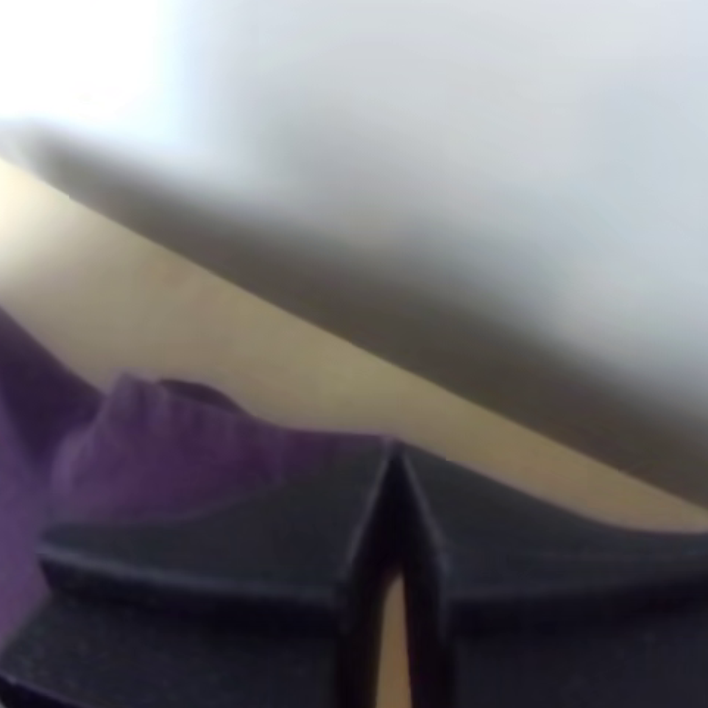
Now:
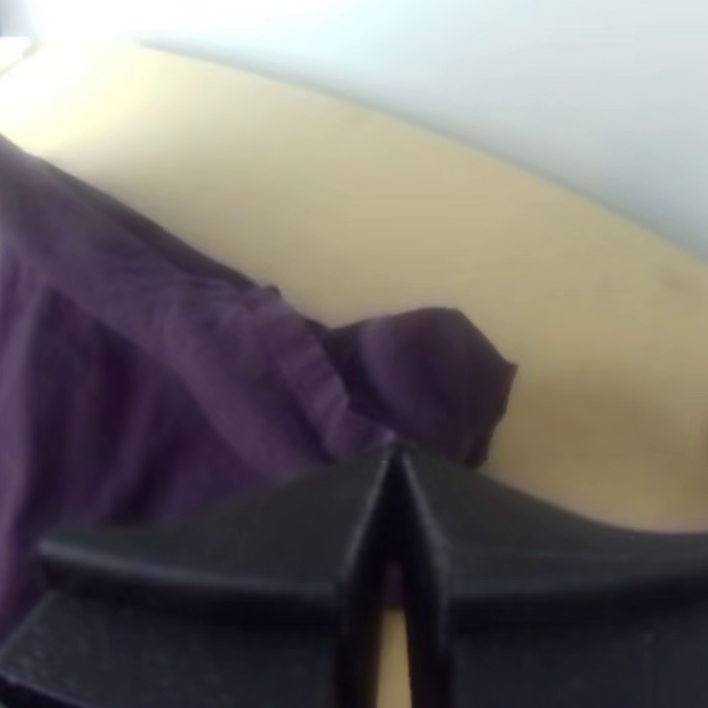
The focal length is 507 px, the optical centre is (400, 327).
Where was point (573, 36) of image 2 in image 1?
[445, 126]
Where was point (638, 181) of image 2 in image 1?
[555, 311]
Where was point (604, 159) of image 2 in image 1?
[507, 284]
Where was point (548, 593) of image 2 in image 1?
on the gripper
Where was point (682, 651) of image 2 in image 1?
on the gripper
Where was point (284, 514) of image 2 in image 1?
on the gripper
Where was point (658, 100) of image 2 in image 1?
[577, 215]
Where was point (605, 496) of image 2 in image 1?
out of view
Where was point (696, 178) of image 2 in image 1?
[635, 312]
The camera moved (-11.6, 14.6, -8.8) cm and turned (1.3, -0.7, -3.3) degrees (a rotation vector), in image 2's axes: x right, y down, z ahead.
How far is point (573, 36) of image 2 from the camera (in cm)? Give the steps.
Match in image 1: (445, 126)
Lens distortion: too large to triangulate
Depth: about 37.5 cm
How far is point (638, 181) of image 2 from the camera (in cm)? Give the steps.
Match in image 1: (555, 311)
Lens distortion: too large to triangulate
Depth: about 44.4 cm
